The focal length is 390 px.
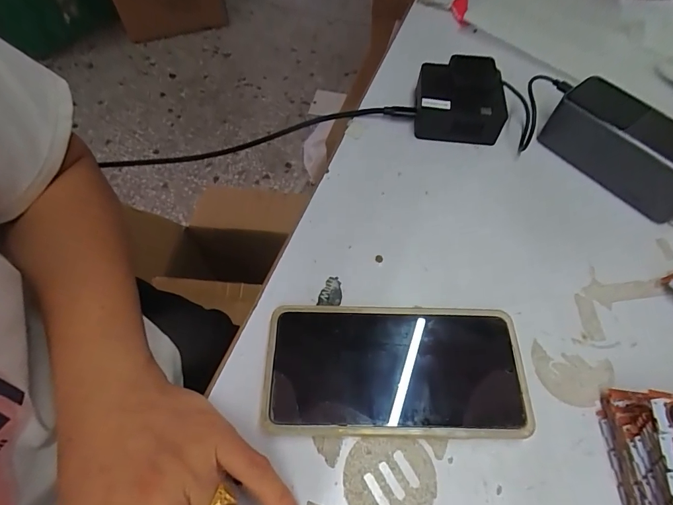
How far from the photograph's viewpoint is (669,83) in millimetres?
406

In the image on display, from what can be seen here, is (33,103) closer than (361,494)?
No

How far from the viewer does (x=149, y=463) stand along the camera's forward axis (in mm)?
198

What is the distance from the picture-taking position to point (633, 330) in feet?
0.924

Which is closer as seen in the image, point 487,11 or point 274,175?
point 487,11

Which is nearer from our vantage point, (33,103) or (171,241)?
(33,103)

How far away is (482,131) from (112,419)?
1.188ft

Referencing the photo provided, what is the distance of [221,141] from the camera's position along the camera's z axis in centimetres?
140.6

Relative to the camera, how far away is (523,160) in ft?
1.178

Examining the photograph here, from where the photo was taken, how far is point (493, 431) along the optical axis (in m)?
0.237

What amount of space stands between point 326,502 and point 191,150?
4.557 ft

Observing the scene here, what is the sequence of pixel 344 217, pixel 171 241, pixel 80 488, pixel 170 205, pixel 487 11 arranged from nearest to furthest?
1. pixel 80 488
2. pixel 344 217
3. pixel 487 11
4. pixel 171 241
5. pixel 170 205

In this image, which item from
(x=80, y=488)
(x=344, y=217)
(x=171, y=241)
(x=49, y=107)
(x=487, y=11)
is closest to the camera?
(x=80, y=488)

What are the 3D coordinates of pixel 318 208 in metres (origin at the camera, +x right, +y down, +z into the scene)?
(-0.017, -0.042, 0.364)

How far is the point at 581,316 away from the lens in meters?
0.285

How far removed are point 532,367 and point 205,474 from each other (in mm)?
216

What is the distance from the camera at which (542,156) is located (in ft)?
1.161

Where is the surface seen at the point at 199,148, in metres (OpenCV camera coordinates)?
(-0.495, -0.378, 1.398)

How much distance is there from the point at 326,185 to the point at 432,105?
0.396ft

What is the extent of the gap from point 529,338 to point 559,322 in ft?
0.086

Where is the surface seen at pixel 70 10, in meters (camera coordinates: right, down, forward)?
(-1.146, -1.044, 1.660)

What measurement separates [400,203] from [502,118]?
4.70 inches

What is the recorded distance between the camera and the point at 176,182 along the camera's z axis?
53.14 inches
